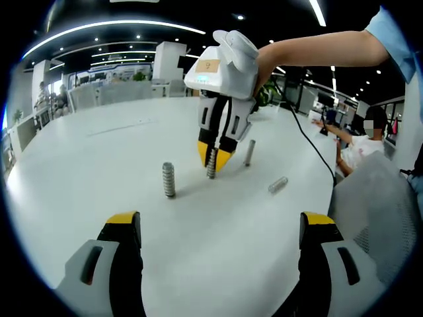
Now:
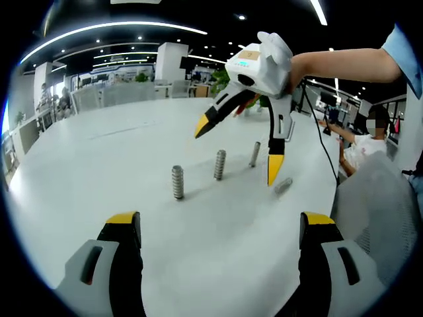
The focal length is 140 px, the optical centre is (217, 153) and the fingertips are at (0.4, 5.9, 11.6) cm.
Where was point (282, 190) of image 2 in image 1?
[276, 189]
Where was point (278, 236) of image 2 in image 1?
[274, 236]
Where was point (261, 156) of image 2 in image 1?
[256, 154]
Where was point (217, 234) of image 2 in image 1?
[210, 233]
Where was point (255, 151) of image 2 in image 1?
[250, 149]
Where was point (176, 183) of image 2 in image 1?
[166, 180]
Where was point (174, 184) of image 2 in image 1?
[164, 181]
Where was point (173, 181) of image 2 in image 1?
[164, 178]
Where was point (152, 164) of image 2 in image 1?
[145, 162]
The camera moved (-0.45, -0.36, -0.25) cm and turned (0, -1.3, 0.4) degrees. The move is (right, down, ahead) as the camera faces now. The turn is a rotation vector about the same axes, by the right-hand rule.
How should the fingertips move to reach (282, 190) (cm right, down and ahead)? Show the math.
Same point in image 1: (276, 189)
Lens distortion: small
With the camera's turn undone = (276, 189) rotated by (0, 1.3, -0.4) degrees = (280, 189)
Disparity in x = 280 - 282 = -2 px, too small to triangulate
Estimated depth ≈ 23.9 cm
Right of the camera ≈ 12.2 cm
Down from the camera ≈ 7.0 cm
Offset = (right, down, depth) - fingertips = (12.2, 7.0, 23.9) - (0.4, 5.9, 11.6) = (11.8, 1.1, 12.3) cm
Would the fingertips close on that exact spot? no
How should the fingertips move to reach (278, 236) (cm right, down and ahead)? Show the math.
Same point in image 1: (274, 236)
Lens distortion: too large to triangulate
Estimated depth ≈ 15.6 cm
Right of the camera ≈ 8.5 cm
Down from the camera ≈ 11.5 cm
Offset = (right, down, depth) - fingertips = (8.5, 11.5, 15.6) - (0.4, 5.9, 11.6) = (8.1, 5.6, 4.0) cm
Would the fingertips close on that exact spot? no
